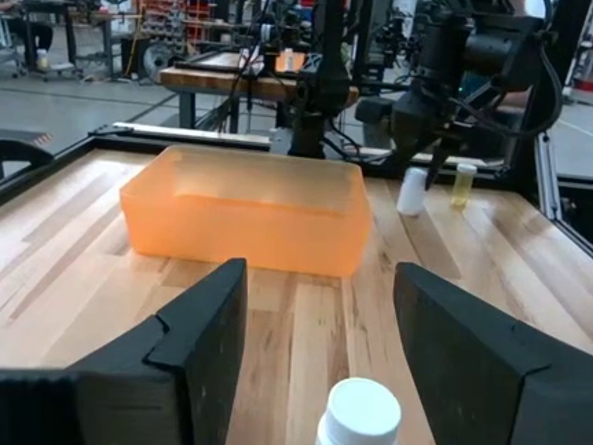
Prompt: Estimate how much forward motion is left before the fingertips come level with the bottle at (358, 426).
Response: 2.6 inches

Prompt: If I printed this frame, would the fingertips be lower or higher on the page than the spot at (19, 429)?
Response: Higher

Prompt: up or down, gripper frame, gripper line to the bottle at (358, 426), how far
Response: Down: 4.4 inches

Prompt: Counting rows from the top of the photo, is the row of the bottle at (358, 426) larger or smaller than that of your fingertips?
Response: Larger

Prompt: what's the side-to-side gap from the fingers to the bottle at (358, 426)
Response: Right: 0.9 inches

